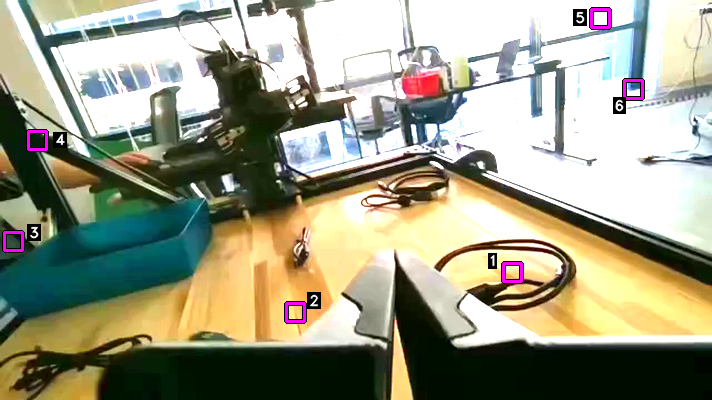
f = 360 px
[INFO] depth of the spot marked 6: 454 cm
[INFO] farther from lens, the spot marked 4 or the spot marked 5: the spot marked 5
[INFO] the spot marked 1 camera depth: 40 cm
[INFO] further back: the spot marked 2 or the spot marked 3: the spot marked 3
